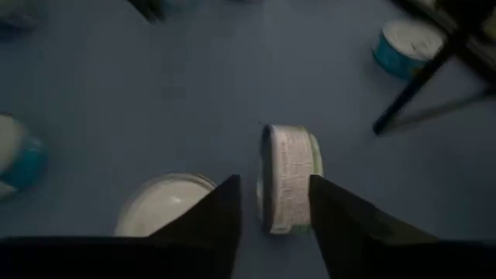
Splitting the photo down the middle, which half would be wrong to throw away if the part of the blue-labelled tin @ column 23, row 155 is needed, right or left?
=> left
Which side edge of the frame is the blue-labelled tin @ column 23, row 155 farthest from: left or right?
=> right
